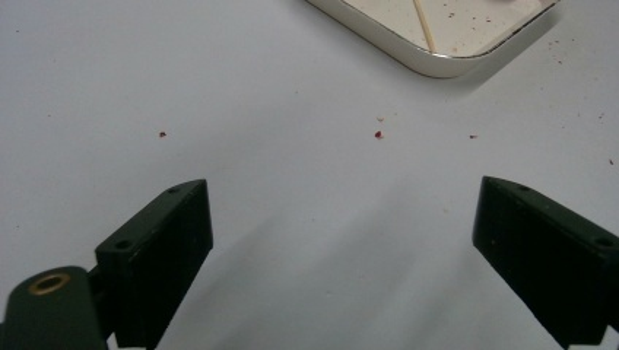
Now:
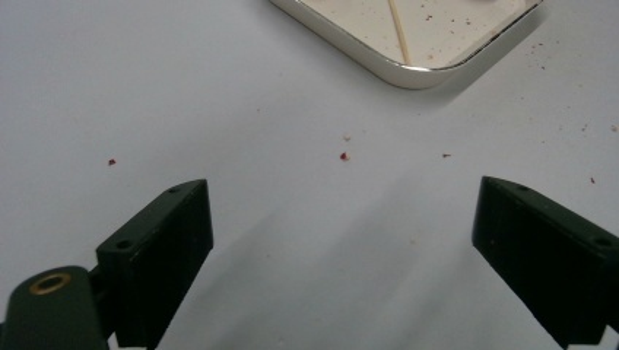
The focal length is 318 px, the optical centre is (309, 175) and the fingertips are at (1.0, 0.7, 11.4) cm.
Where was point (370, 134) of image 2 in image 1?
[400, 118]
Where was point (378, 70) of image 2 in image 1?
[406, 59]
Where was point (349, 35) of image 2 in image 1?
[378, 24]
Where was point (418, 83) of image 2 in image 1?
[444, 72]
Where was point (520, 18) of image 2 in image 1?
[539, 15]
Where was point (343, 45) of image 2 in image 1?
[373, 37]
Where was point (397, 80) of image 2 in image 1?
[424, 69]
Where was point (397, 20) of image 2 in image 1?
[422, 17]
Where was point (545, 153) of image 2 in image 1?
[565, 137]
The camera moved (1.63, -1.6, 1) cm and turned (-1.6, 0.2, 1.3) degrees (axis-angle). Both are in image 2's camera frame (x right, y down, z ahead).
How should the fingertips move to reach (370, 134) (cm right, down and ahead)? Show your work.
Same point in image 1: (400, 118)
Lens distortion: small
Without the rotation = (400, 118) rotated by (1.6, -0.2, -1.3) degrees = (398, 107)
Disparity in x = 398 - 370 = 28 px
Pixels from centre = 398 - 309 = 89 px
Depth = (focal length · move right - pixels from centre · move ahead) / disparity = (318 · 1.63 - 89 · 1) / 28 = (518.34 - 89) / 28 = 429.34 / 28 = 15.3 cm
Right of the camera = (x - centre x) · depth / focal length = (370 - 309) · 15.3 / 318 = 2.9 cm
Down from the camera = (y - centre y) · depth / focal length = (134 - 175) · 15.3 / 318 = -2.0 cm
Offset = (right, down, depth) - fingertips = (2.9, -2.0, 15.3) - (1.0, 0.7, 11.4) = (1.9, -2.7, 3.9) cm
Between the fingers? no
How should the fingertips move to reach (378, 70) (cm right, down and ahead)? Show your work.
Same point in image 1: (406, 59)
Lens distortion: small
Without the rotation = (406, 59) rotated by (1.6, -0.2, -1.3) degrees = (403, 47)
Disparity in x = 403 - 378 = 25 px
Pixels from centre = 403 - 309 = 94 px
Depth = (focal length · move right - pixels from centre · move ahead) / disparity = (318 · 1.63 - 94 · 1) / 25 = (518.34 - 94) / 25 = 424.34 / 25 = 17.0 cm
Right of the camera = (x - centre x) · depth / focal length = (378 - 309) · 17.0 / 318 = 3.7 cm
Down from the camera = (y - centre y) · depth / focal length = (70 - 175) · 17.0 / 318 = -5.6 cm
Offset = (right, down, depth) - fingertips = (3.7, -5.6, 17.0) - (1.0, 0.7, 11.4) = (2.7, -6.3, 5.6) cm
Between the fingers? no
